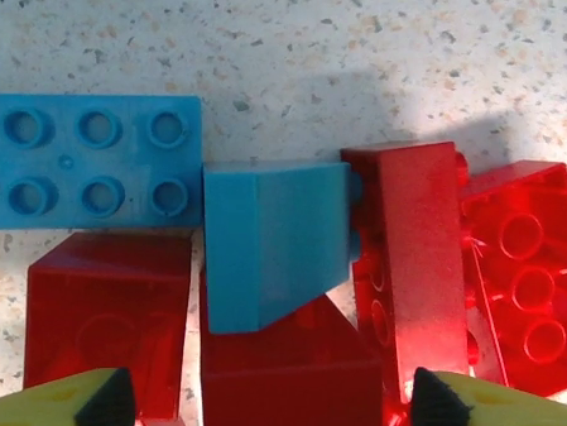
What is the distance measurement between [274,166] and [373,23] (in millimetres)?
59

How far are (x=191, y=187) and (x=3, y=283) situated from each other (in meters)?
0.063

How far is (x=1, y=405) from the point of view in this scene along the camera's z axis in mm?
71

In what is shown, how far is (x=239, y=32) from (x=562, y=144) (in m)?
0.105

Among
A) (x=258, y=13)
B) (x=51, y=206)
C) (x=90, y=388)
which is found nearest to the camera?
(x=90, y=388)

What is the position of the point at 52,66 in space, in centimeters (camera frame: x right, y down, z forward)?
(-6.1, -3.9, 12.7)

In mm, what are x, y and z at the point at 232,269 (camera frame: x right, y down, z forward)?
(-10, 11, 94)

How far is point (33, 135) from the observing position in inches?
4.35

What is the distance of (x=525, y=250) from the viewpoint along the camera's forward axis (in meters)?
0.134

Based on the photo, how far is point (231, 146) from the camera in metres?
0.138

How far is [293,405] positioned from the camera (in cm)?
8.4

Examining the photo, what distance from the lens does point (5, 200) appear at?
4.33 inches

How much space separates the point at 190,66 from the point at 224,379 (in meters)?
0.087

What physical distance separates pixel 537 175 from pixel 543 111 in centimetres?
3.4

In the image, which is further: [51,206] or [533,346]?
[533,346]

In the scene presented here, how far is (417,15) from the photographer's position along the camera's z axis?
142 millimetres

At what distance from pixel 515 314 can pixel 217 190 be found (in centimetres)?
9.4

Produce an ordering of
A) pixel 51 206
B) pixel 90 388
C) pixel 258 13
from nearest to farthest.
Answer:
pixel 90 388, pixel 51 206, pixel 258 13

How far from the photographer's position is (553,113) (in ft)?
0.502

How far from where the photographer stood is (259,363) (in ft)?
0.278

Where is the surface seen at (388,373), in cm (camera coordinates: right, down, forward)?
(2.7, 4.2, 13.0)

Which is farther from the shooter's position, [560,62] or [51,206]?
[560,62]

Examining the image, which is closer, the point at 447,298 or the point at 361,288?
the point at 447,298
